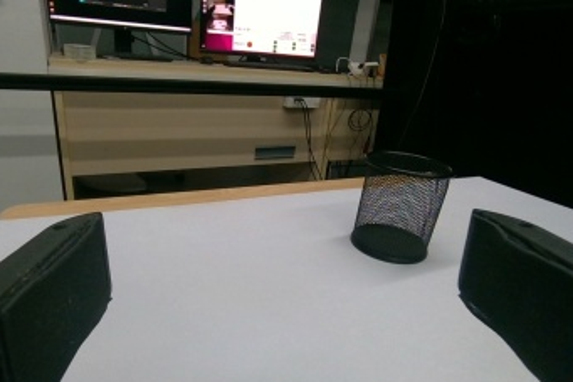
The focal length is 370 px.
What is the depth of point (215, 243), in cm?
38.4
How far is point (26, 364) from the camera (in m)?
0.059
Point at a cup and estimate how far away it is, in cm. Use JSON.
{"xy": [407, 179], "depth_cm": 34.5}
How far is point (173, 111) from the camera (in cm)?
144.1
